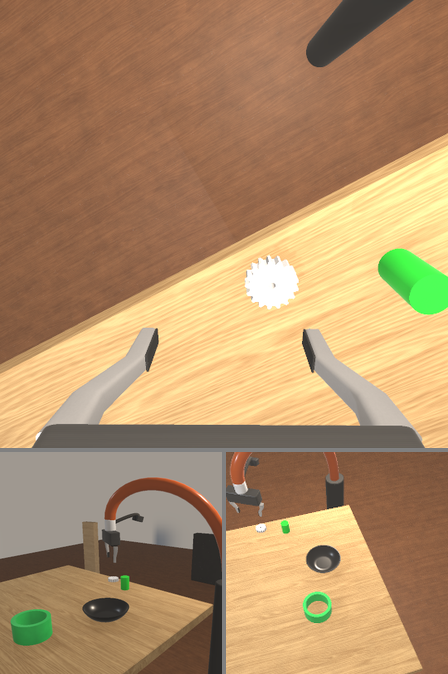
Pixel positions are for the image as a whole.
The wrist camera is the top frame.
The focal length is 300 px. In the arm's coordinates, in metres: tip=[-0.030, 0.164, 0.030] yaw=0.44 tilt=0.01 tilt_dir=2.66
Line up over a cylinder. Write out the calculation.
Cylinder: pixel (416, 281)
Where the gripper would land: (231, 274)
Offset right in the picture ≈ 0.127 m
Offset up in the picture ≈ 0.019 m (as if seen from straight overhead; perspective puts the point's pixel below the landing spot)
Picture right, in the arm's axes = (cos(yaw), sin(yaw)) = (cos(0.44), sin(0.44)) = (0.905, 0.426)
Picture up, in the arm's axes = (-sin(yaw), cos(yaw)) = (-0.426, 0.905)
Move = offset right × picture right + offset up × picture up = 0.127 × (0.905, 0.426) + 0.019 × (-0.426, 0.905) = (0.107, 0.071) m
Goal = tip + move = (-0.030, 0.164) + (0.107, 0.071) = (0.077, 0.235) m
Length of the move = √(0.107² + 0.071²) = 0.128 m
Lined up before moving (within 0.02 m)? 0.128 ≥ 0.02, so no
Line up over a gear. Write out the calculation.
Gear: pixel (271, 282)
Where the gripper would land: (231, 274)
Offset right in the picture ≈ 0.033 m
Offset up in the picture ≈ -0.001 m
Picture right, in the arm's axes = (cos(yaw), sin(yaw)) = (cos(0.44), sin(0.44)) = (0.905, 0.426)
Picture up, in the arm's axes = (-sin(yaw), cos(yaw)) = (-0.426, 0.905)
Move = offset right × picture right + offset up × picture up = 0.033 × (0.905, 0.426) + (-0.001) × (-0.426, 0.905) = (0.030, 0.013) m
Goal = tip + move = (-0.030, 0.164) + (0.030, 0.013) = (0.000, 0.177) m
Length of the move = √(0.030² + 0.013²) = 0.033 m
Lined up before moving (within 0.02 m)? 0.033 ≥ 0.02, so no
